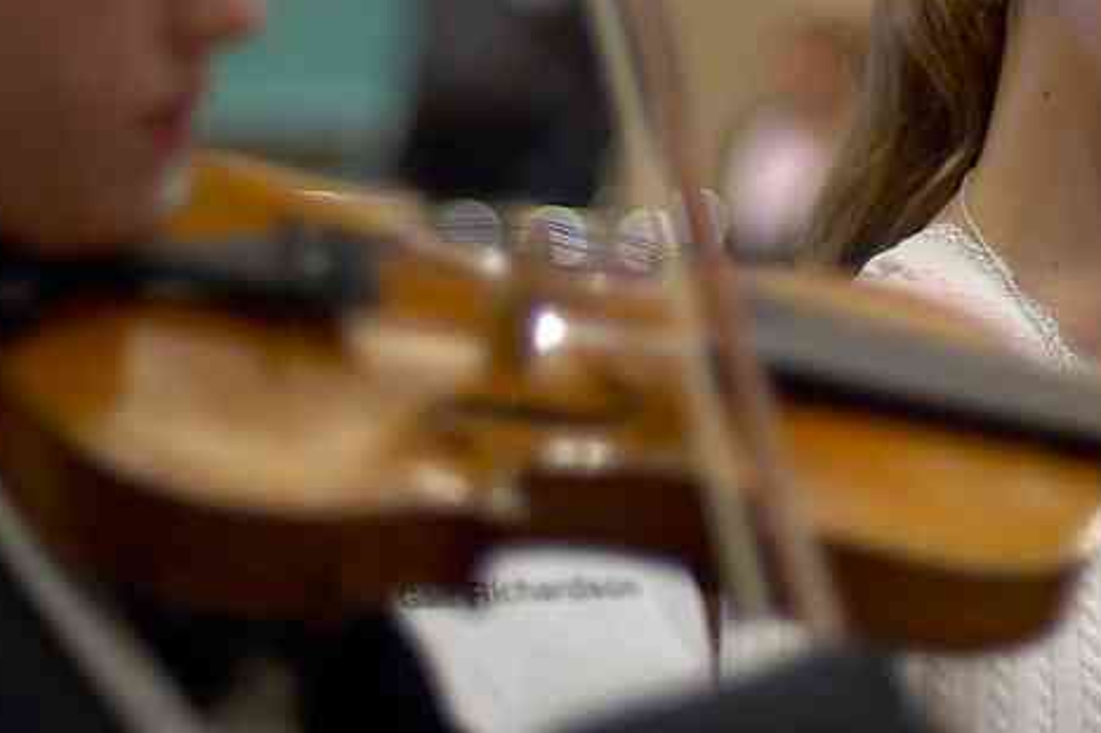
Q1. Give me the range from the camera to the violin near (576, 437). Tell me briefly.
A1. It's roughly 1.61 m from the lens.

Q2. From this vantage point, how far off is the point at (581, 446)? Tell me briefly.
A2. Its depth is about 1.61 m.

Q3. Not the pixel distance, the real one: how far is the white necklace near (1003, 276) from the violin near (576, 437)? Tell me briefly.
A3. It's about 0.56 m.

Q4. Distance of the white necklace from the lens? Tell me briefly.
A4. Maybe 2.16 m.

